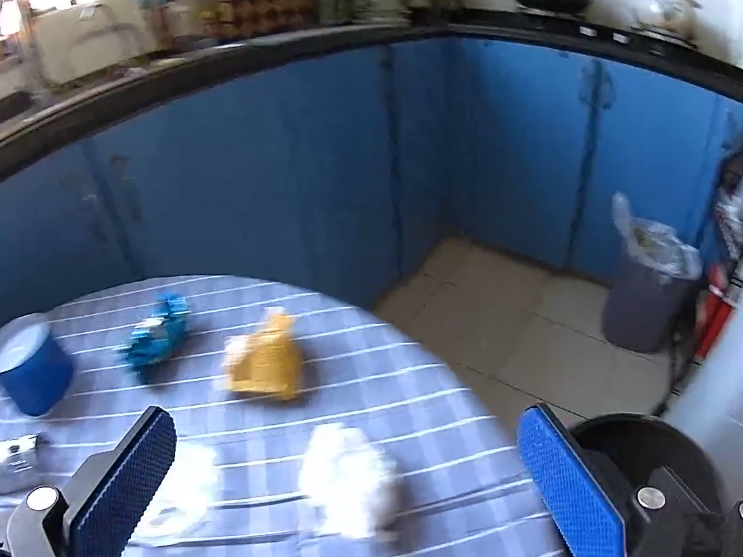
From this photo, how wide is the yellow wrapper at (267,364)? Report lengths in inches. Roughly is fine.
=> 2 inches
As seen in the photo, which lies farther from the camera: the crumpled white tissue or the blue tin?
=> The blue tin, it's more distant.
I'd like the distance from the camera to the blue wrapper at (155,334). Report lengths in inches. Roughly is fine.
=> The camera is 12 inches from the blue wrapper at (155,334).
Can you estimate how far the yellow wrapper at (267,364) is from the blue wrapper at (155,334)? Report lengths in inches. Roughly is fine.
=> Roughly 4 inches in a straight line.
